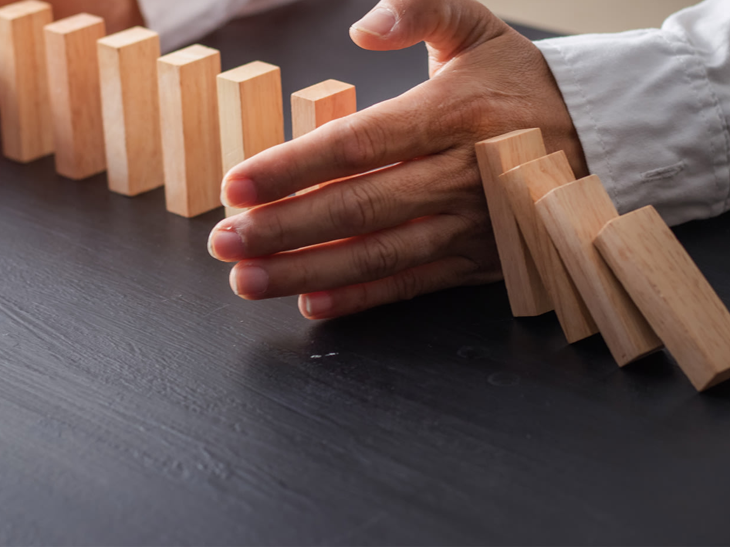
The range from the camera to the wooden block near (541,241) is 0.63 m.
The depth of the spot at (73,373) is 0.61 m.
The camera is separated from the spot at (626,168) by 0.69 m.
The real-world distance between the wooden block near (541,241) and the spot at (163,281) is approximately 0.16 m.
